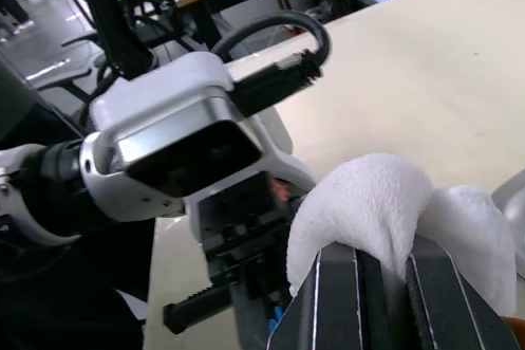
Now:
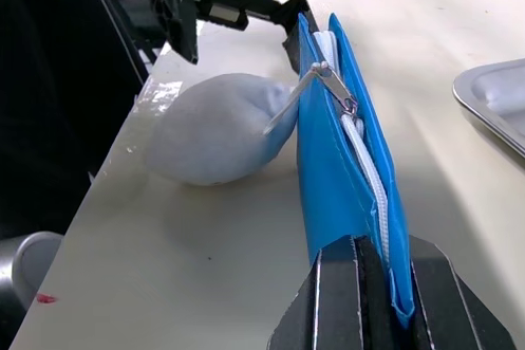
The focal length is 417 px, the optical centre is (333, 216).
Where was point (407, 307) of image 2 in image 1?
on the gripper
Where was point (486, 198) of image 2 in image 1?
out of view
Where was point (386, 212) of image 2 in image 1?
moved
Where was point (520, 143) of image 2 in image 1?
out of view
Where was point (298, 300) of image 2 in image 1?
on the gripper
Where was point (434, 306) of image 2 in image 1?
on the gripper
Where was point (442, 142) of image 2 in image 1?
hidden
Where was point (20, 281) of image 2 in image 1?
out of view
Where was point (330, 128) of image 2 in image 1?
out of view
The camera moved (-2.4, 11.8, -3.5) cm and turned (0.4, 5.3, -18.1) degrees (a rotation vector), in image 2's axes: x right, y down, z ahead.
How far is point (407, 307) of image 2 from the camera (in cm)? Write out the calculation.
Match in image 1: it moves with the camera, so can't triangulate
Depth by eye ≈ 6.8 cm
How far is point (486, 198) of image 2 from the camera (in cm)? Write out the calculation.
Match in image 1: out of view, so can't triangulate
Depth by eye ≈ 21.2 cm
